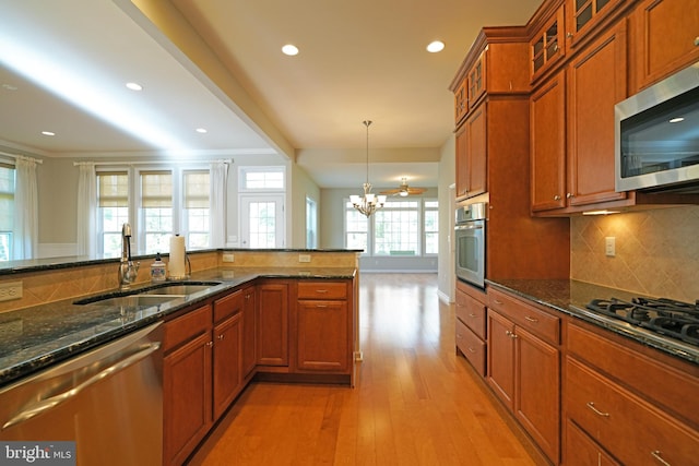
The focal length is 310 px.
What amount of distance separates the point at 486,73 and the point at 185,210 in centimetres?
583

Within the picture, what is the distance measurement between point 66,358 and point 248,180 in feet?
18.3

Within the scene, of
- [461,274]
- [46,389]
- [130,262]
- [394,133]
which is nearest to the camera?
[46,389]

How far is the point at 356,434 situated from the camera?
6.26 feet

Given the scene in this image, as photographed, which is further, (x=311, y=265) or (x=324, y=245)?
(x=324, y=245)

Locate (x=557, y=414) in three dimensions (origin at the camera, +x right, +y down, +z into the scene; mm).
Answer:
(1004, 875, 1504)

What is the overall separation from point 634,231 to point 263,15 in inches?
116

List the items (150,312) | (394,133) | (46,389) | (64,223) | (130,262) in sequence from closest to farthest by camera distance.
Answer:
(46,389)
(150,312)
(130,262)
(394,133)
(64,223)

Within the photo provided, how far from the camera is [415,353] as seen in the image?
10.5ft

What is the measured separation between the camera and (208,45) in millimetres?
2799

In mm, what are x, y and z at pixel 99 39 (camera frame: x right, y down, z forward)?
(-2189, -1696, 2734)

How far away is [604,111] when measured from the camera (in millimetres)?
1618

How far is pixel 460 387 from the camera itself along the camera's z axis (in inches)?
97.7

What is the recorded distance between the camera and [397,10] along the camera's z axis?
238cm

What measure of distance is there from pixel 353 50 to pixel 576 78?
1867mm

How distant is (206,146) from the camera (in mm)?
5969

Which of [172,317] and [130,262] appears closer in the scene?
[172,317]

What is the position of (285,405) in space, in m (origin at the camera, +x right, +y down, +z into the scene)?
(-0.46, 1.24, 2.24)

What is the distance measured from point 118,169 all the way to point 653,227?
311 inches

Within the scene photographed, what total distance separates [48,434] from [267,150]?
223 inches

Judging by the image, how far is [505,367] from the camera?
2051 mm

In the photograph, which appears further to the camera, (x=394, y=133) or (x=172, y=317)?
(x=394, y=133)

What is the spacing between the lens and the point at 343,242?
1003 cm
